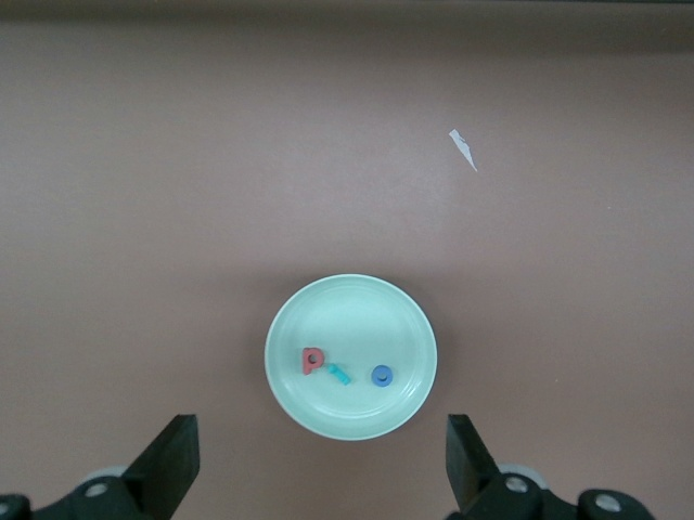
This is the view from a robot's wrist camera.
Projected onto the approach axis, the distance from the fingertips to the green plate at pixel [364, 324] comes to 13 in.
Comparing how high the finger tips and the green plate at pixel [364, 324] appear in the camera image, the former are lower.
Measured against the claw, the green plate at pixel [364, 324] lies right.
